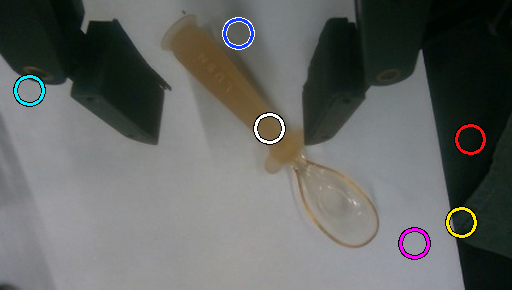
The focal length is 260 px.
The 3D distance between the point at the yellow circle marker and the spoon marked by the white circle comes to 17.7 centimetres.
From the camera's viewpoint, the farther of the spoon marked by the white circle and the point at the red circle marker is the point at the red circle marker.
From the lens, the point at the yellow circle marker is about 19.7 centimetres away.
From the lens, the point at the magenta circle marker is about 13.6 centimetres away.
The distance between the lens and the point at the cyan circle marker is 14.0 centimetres.
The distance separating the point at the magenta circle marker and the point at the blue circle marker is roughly 14.1 centimetres.
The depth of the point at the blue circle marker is 12.9 centimetres.
